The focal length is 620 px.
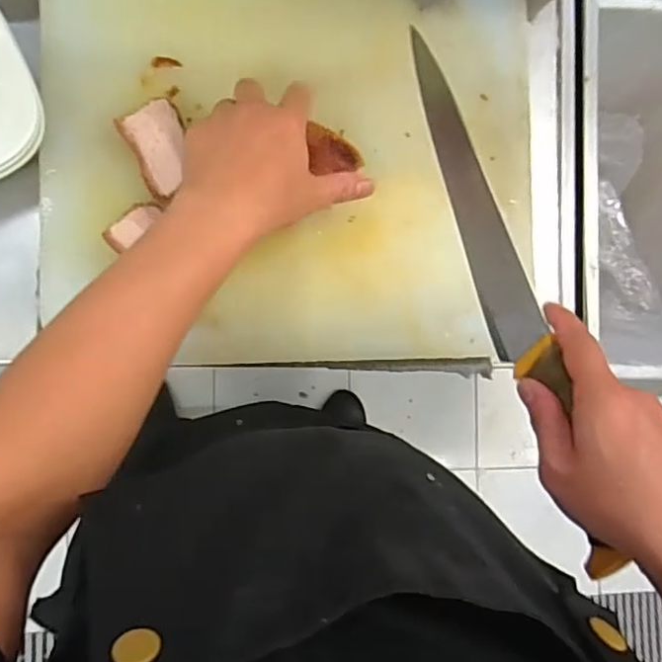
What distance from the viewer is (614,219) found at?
0.91 m

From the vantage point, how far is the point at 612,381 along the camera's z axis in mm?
339

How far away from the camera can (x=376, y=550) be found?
241 millimetres

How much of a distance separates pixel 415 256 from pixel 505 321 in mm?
121

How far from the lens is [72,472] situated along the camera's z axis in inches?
12.34

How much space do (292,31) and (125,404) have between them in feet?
1.09

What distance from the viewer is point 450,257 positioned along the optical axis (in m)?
0.51

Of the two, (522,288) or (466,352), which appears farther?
(466,352)

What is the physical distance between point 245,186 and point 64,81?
20.2 centimetres

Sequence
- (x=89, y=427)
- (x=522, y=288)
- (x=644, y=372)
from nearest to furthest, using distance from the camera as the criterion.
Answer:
(x=89, y=427), (x=522, y=288), (x=644, y=372)

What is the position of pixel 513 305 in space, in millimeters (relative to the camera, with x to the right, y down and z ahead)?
(116, -16, 397)

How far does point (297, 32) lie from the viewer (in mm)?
487

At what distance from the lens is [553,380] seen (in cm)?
36.8

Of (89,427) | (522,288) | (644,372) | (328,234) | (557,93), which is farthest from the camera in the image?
(644,372)

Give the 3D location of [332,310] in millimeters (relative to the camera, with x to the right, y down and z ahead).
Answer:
(1, -16, 495)

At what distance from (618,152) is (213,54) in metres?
0.71

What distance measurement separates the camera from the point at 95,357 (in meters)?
0.32

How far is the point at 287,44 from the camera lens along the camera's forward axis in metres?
0.49

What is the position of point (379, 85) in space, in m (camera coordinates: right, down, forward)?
(0.040, -0.200, 0.501)

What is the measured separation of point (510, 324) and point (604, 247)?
0.57 meters

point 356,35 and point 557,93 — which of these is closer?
point 356,35

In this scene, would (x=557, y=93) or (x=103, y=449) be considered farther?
(x=557, y=93)

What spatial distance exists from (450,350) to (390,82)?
0.22m
